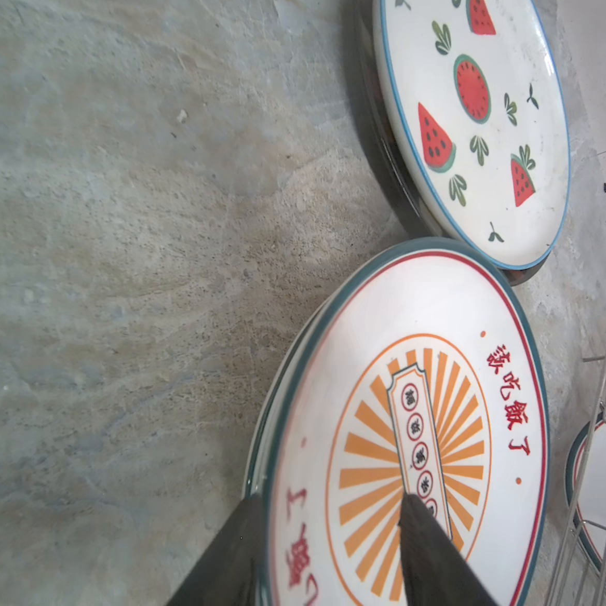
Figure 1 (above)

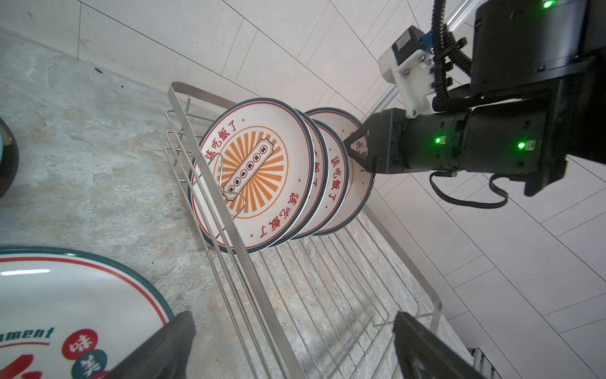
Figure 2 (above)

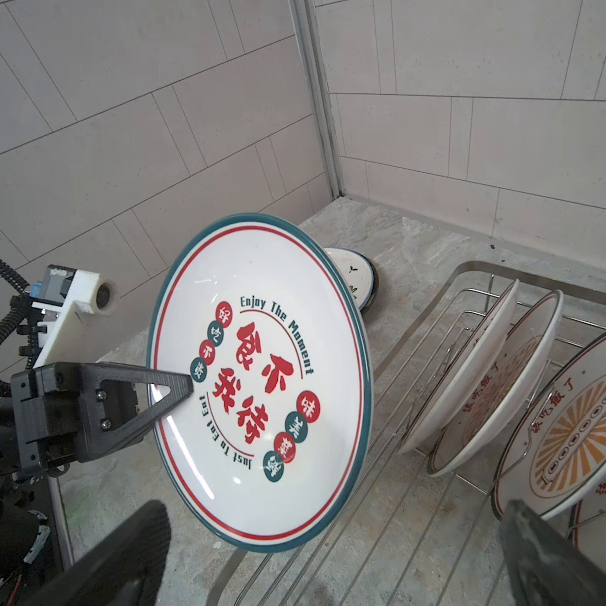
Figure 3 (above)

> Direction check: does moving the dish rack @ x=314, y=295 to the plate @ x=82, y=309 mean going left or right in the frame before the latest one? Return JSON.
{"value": "left"}
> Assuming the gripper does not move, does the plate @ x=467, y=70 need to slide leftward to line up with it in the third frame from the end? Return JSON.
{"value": true}
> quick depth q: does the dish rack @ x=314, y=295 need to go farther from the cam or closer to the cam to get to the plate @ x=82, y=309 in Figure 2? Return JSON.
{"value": "closer"}
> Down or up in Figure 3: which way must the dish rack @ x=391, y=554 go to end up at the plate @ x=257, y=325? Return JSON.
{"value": "up"}
